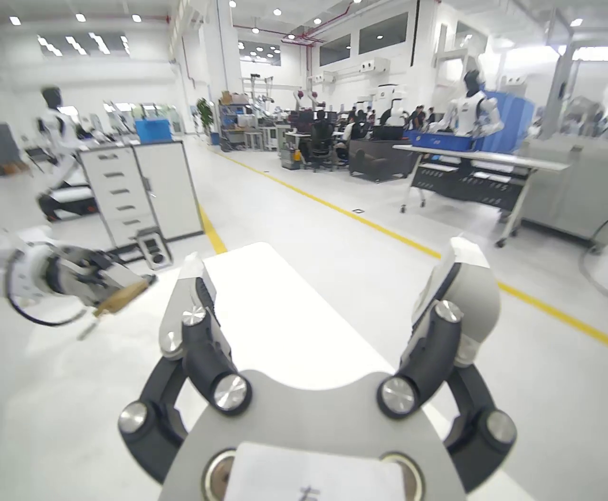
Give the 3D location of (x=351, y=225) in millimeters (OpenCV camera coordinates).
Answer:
(407, -176, 2491)

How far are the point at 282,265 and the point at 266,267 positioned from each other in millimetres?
47

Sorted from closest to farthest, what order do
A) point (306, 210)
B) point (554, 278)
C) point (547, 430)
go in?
point (547, 430) < point (554, 278) < point (306, 210)

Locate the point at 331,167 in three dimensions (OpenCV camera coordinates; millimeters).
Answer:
(381, -1622, 4991)

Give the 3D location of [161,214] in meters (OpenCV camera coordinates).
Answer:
(-1.562, -0.281, 2.222)

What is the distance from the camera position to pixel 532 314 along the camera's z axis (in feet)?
4.39

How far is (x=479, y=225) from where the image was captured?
2.41m

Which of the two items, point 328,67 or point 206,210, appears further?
point 328,67

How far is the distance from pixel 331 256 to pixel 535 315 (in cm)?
136.4

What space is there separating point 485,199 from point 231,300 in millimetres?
2420

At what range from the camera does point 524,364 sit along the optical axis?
1.07 m

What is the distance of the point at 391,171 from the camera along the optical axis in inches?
159.46

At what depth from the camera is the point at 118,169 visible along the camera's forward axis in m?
1.85

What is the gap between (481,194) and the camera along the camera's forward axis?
211.5 cm

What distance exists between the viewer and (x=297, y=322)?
473mm

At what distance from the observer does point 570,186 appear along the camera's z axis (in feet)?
6.12

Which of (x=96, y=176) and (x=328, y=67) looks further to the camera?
(x=328, y=67)

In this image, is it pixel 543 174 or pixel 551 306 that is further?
pixel 543 174

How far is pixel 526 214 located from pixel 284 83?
6810 millimetres

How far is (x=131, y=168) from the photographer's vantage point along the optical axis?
1919 mm

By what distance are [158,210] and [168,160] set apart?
1.670 ft

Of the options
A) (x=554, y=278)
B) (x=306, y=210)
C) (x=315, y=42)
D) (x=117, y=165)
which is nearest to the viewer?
(x=554, y=278)

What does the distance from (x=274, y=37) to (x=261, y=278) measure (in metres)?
7.79
